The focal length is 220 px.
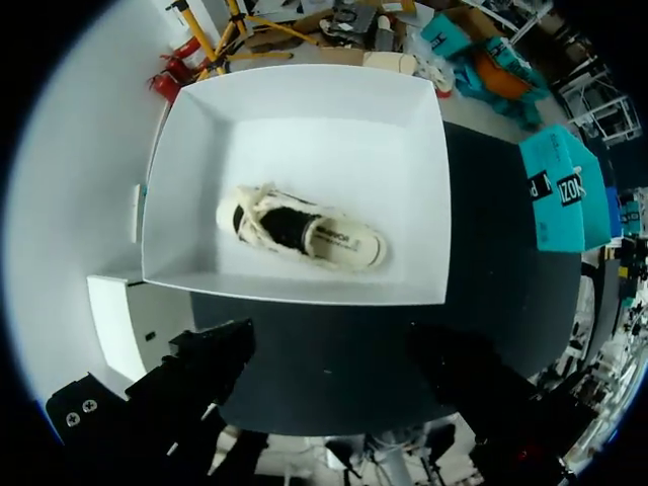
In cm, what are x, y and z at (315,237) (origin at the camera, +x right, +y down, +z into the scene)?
(-2.2, -1.7, 31.2)

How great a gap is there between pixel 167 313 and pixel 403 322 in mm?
662

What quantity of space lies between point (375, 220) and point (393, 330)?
194 mm

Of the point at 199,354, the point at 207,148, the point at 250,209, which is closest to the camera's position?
the point at 199,354

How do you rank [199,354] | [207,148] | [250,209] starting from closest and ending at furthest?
[199,354] < [250,209] < [207,148]

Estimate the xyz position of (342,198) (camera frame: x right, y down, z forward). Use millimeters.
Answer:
(20, -81, 340)

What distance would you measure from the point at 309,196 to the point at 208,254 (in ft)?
0.68

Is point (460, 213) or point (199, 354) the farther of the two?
point (460, 213)

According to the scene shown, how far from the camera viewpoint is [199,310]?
0.34 m

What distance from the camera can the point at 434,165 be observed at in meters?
0.23

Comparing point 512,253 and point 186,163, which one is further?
point 512,253

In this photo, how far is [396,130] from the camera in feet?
1.11

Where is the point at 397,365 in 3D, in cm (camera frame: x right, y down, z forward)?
(12.6, 21.9, 34.7)

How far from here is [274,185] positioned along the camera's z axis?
338 millimetres

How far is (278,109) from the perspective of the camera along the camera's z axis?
0.31m

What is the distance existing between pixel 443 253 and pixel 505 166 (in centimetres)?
37.4

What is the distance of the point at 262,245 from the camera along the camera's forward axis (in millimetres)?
263

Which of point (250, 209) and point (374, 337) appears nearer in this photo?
point (250, 209)

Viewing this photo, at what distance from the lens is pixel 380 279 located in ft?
1.12

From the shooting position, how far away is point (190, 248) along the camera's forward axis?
31.6cm

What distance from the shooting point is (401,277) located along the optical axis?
0.34 m

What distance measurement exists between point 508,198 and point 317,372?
54.2 centimetres

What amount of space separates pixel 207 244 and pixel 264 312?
0.525 ft
